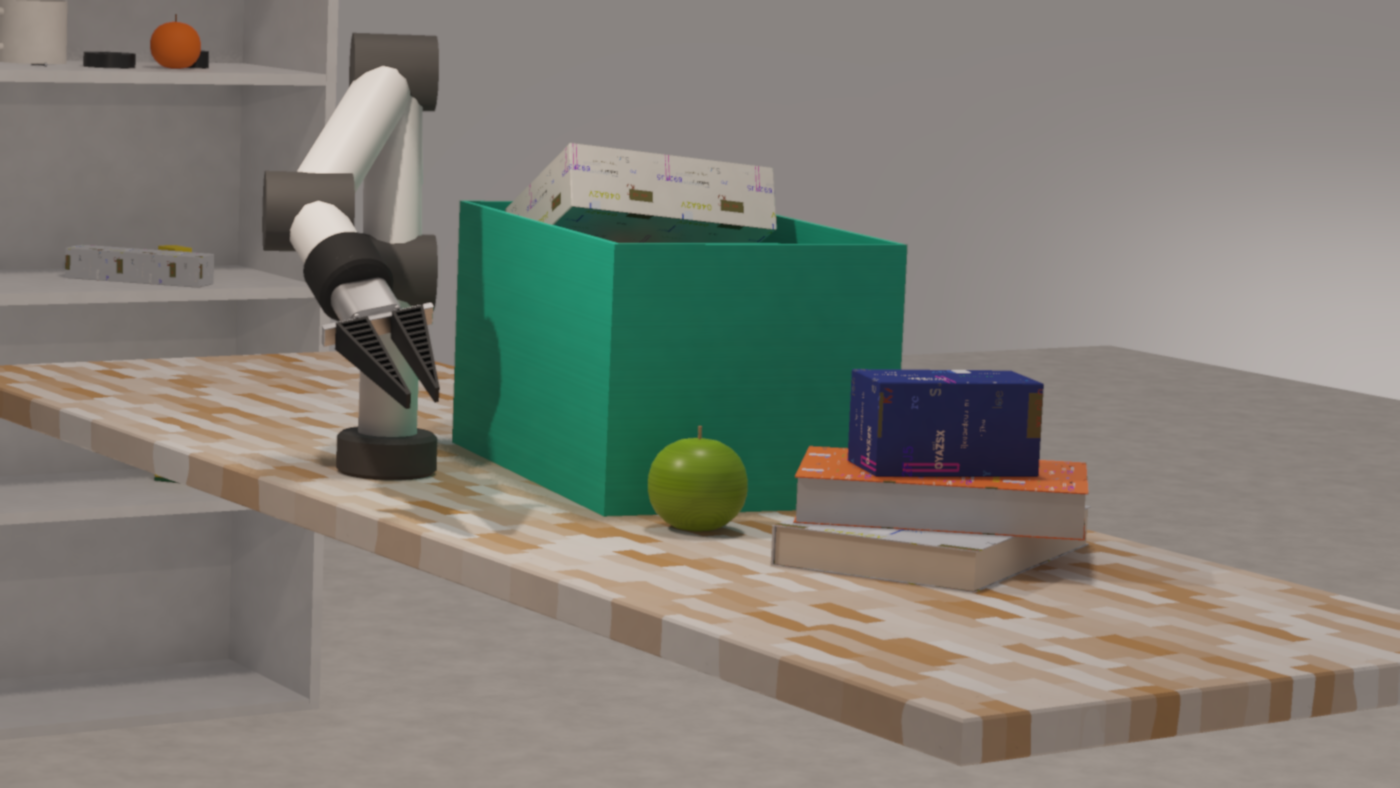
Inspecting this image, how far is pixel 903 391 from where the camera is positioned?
2485mm

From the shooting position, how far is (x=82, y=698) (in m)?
4.492

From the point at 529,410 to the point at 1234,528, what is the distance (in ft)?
12.083

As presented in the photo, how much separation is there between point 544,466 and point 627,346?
184 millimetres

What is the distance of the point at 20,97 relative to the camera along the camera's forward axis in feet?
14.708

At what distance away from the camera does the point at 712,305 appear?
8.732 feet

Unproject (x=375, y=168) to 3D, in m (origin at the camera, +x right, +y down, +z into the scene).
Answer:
(-0.273, -0.190, 2.781)

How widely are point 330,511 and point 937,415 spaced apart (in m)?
0.514

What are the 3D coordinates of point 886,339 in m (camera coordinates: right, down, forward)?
(0.154, -0.045, 2.727)

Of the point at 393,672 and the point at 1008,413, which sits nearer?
the point at 1008,413

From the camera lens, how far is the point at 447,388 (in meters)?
3.340

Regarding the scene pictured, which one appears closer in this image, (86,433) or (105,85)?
(86,433)

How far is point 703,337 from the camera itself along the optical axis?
8.736 feet

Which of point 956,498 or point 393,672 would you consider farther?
point 393,672

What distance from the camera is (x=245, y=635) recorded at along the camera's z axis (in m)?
4.716

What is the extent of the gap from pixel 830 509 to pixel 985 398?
146 millimetres

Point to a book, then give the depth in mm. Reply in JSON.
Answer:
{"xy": [943, 499], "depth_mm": 2470}

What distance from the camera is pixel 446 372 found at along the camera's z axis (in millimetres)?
3458
